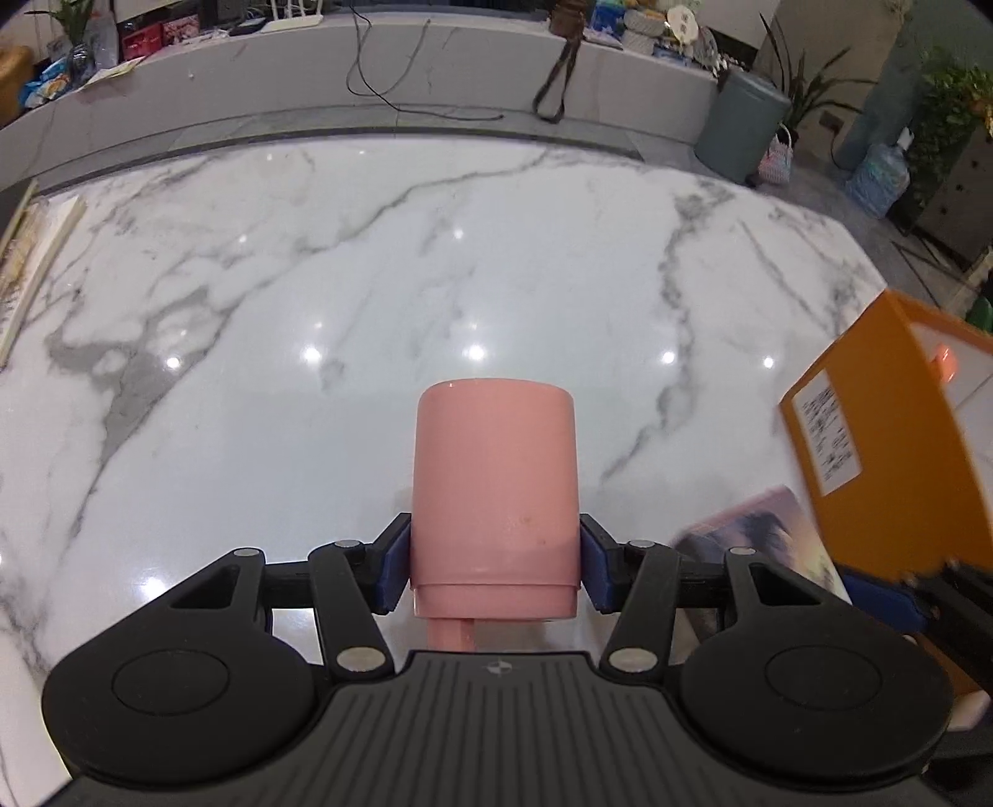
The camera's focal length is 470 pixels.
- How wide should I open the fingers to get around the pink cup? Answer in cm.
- About 5 cm
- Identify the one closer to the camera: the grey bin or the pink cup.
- The pink cup
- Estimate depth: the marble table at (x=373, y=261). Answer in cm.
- About 28 cm
